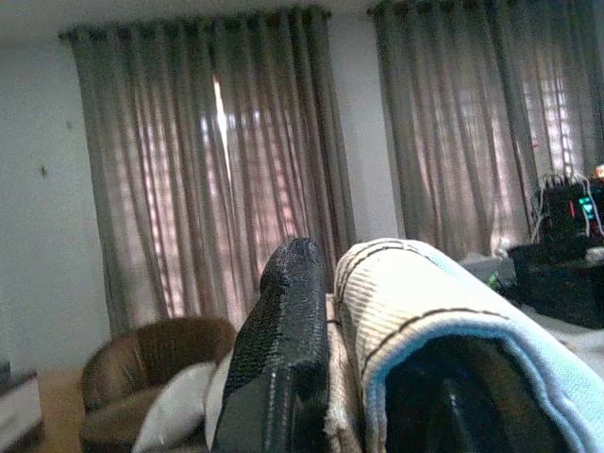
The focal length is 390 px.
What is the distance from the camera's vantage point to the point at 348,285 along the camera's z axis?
0.078 m

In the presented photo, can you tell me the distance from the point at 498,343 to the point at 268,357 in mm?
36

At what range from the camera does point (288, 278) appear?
0.075 m

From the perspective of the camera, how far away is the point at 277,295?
7.0 cm

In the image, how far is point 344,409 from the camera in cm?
6.2

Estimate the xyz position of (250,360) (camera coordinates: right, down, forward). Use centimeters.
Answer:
(-0.8, 2.1, 5.9)

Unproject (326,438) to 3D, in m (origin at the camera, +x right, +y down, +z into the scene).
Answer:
(0.003, 0.032, 0.058)

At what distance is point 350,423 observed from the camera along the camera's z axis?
0.061 metres

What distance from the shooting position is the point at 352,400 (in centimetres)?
6.5

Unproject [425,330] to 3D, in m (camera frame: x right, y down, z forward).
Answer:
(0.018, 0.015, 0.058)

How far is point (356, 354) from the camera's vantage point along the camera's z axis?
0.066 metres

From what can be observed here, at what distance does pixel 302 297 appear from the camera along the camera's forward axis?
0.069 m

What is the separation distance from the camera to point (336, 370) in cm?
6.8
